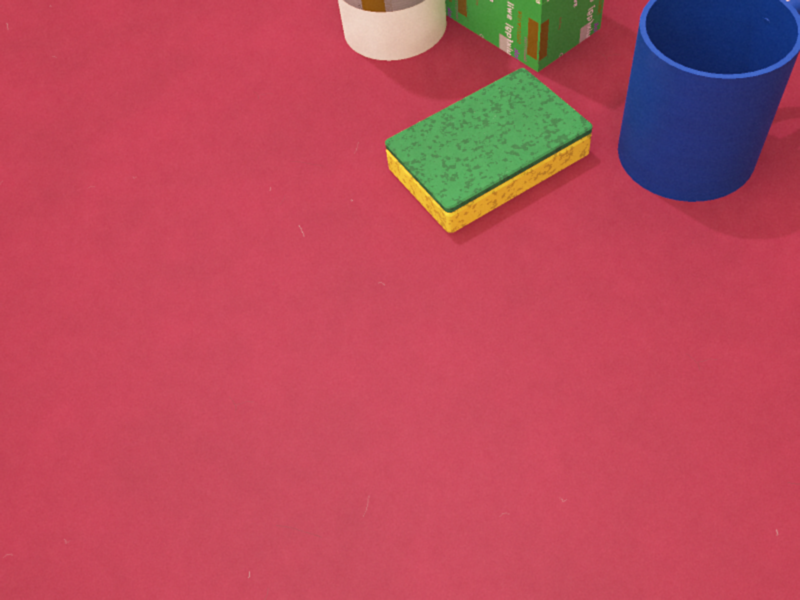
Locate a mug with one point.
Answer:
[700, 112]

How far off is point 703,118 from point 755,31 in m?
0.075

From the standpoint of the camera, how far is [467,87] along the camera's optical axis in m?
0.548

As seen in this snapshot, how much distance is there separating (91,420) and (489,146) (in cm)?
27.4

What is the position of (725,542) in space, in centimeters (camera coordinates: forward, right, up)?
(36.2, 14.7, -11.0)

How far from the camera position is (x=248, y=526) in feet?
1.275

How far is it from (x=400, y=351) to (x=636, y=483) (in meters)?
0.138

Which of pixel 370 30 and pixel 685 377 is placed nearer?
pixel 685 377

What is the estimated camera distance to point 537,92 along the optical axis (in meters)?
0.502

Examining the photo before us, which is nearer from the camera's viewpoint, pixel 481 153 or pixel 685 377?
pixel 685 377

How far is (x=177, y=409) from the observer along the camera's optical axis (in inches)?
16.88

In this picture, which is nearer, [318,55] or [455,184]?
[455,184]

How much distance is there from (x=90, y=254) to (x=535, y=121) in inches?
11.27

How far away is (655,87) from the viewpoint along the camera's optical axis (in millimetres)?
425

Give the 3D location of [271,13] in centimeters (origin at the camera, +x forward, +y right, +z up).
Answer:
(61.6, -9.9, 22.0)

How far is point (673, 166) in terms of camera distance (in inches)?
17.91

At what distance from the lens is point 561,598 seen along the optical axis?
1.168ft

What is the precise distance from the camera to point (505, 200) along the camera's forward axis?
0.483 m
